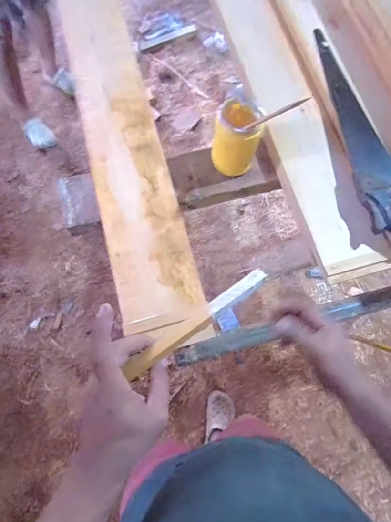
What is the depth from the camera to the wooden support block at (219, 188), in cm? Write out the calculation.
Edges: (173, 185), (272, 162)
True size across the line of sight ≈ 24.3 cm
Apparent size = sqrt((272 - 173)^2 + (185 - 162)^2) = 102 px
Focal length ≈ 320 px
Distance from the camera = focal length * true size / apparent size = 320 * 24.3 / 102 = 76.2 cm
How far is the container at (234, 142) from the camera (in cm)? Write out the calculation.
Edges: (250, 101), (225, 176)
True size across the line of sight ≈ 16.8 cm
Apparent size = sqrt((250 - 225)^2 + (176 - 101)^2) = 79 px
Distance from the camera = focal length * true size / apparent size = 320 * 16.8 / 79 = 68.1 cm
